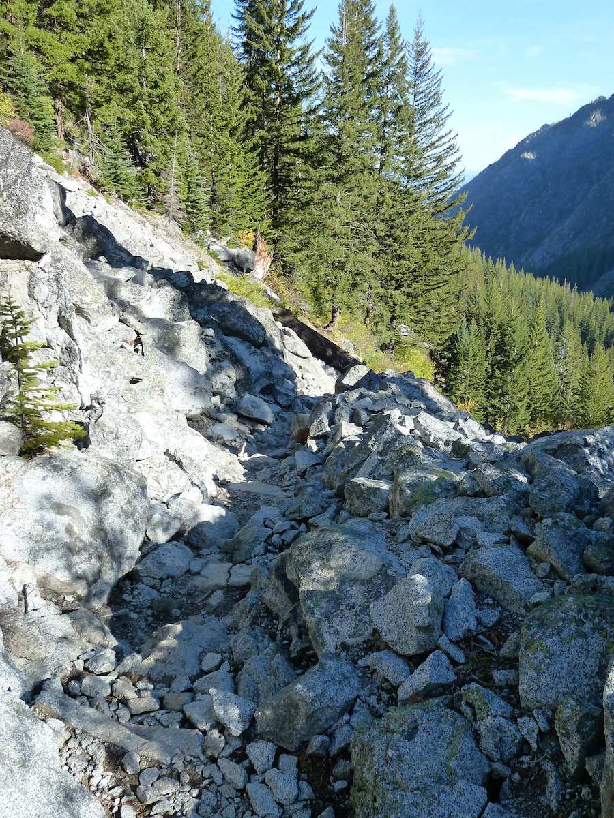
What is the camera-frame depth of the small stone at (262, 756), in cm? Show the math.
Edge pixels: (260, 740), (260, 773)
True size parallel to the image plane ≈ 23.5 cm
Size in the image = 773 − 740 = 33 px
Focal length ≈ 490 px
Distance from the camera = focal length × true size / size in the image = 490 × 23.5 / 33 = 348.9 cm
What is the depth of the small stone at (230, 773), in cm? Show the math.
Edge pixels: (217, 760), (246, 783)
True size parallel to the image plane ≈ 25.0 cm
Size in the image = √((246 − 217)² + (783 − 760)²) = 37 px
Distance from the camera = focal length × true size / size in the image = 490 × 25.0 / 37 = 331.1 cm
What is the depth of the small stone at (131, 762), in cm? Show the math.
Edge pixels: (130, 751), (130, 774)
True size parallel to the image plane ≈ 15.9 cm
Size in the image = 774 − 751 = 23 px
Distance from the camera = focal length × true size / size in the image = 490 × 15.9 / 23 = 338.7 cm
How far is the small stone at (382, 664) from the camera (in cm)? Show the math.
Edge pixels: (366, 656), (404, 679)
True size parallel to the image plane ≈ 32.9 cm
Size in the image = √((404 − 366)² + (679 − 656)²) = 44 px
Distance from the camera = focal length × true size / size in the image = 490 × 32.9 / 44 = 366.4 cm
